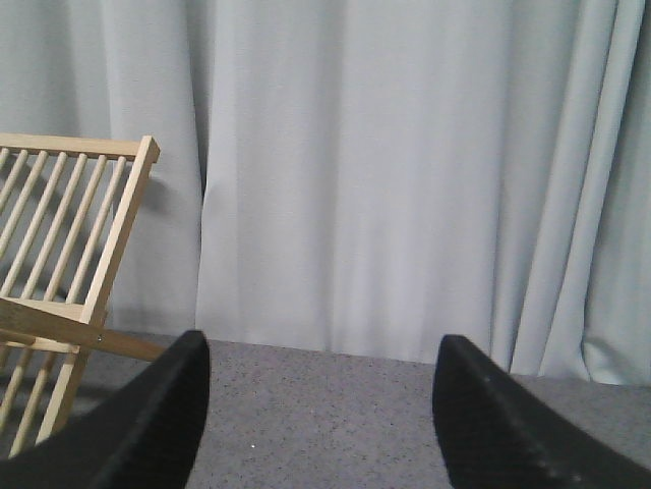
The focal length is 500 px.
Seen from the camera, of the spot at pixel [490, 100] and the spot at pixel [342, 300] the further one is the spot at pixel [342, 300].
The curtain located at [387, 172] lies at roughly 59.6 cm from the camera.
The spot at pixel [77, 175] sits 54.8 cm from the camera.
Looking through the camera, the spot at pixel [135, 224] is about 61.4 cm away.
